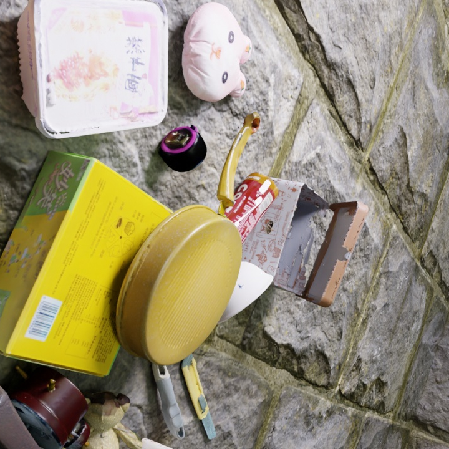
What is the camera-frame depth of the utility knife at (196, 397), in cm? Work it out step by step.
Opposite edges: (186, 357), (210, 439)
Physical span across the line of sight ≈ 14.0 cm
Span in pixels = √((210 − 186)² + (439 − 357)²) = 85 px
Focal length ≈ 570 px
Distance from the camera = focal length × physical span ÷ span in pixels = 570 × 14.0 ÷ 85 = 93.9 cm
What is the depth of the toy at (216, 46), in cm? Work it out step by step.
Opposite edges: (215, 2), (215, 102)
Physical span across the line of sight ≈ 13.2 cm
Span in pixels = 102 − 2 = 100 px
Distance from the camera = focal length × physical span ÷ span in pixels = 570 × 13.2 ÷ 100 = 75.2 cm
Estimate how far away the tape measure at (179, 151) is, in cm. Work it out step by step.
Opposite edges: (164, 162), (201, 135)
Physical span across the line of sight ≈ 5.8 cm
Span in pixels = √((201 − 164)² + (162 − 135)²) = 46 px
Distance from the camera = focal length × physical span ÷ span in pixels = 570 × 5.8 ÷ 46 = 71.9 cm
